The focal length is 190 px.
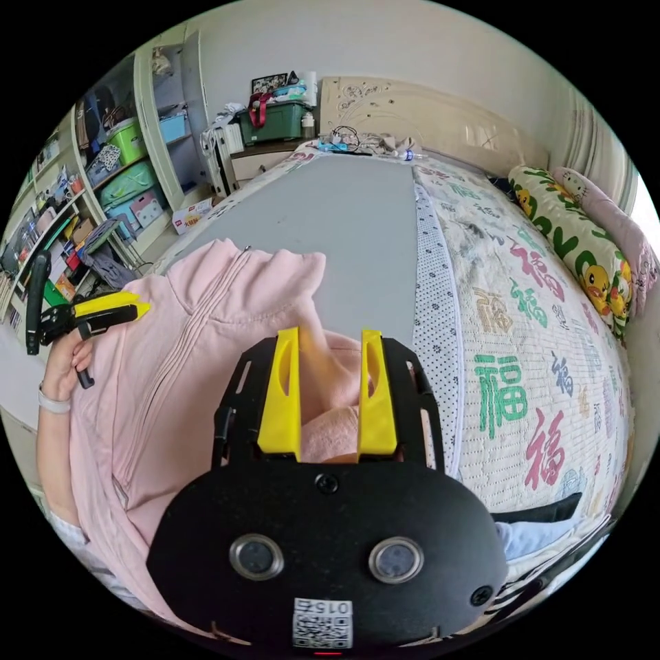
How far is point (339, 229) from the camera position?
367mm

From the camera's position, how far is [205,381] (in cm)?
19.6

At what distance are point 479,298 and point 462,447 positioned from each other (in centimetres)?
25.5

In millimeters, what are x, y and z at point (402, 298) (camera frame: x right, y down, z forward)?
(110, -53, 273)

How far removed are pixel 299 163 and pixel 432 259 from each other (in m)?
0.92

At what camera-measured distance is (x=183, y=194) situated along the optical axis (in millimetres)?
1488

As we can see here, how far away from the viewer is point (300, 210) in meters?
0.42

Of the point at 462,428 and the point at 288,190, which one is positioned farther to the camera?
the point at 288,190

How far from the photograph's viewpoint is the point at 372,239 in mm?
348

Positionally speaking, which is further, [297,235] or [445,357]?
[297,235]

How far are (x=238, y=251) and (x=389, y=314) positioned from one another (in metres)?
0.28

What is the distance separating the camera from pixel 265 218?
1.346ft

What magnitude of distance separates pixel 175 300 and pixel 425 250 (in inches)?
18.43

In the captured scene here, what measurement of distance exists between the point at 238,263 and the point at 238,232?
17.8 cm

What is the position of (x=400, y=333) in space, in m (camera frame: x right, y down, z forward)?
(0.094, 0.000, 0.242)

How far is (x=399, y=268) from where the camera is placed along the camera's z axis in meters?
0.31

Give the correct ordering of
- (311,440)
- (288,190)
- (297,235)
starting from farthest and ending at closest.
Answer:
(288,190) > (297,235) > (311,440)

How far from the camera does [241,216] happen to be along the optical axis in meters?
0.44

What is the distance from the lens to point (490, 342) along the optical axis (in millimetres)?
240

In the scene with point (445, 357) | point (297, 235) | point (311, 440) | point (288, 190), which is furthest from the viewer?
point (288, 190)

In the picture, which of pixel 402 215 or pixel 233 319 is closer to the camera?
pixel 233 319

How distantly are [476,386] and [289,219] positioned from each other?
1.589 feet

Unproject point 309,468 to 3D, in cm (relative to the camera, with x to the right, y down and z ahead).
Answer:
(-0.6, 3.9, 4.8)
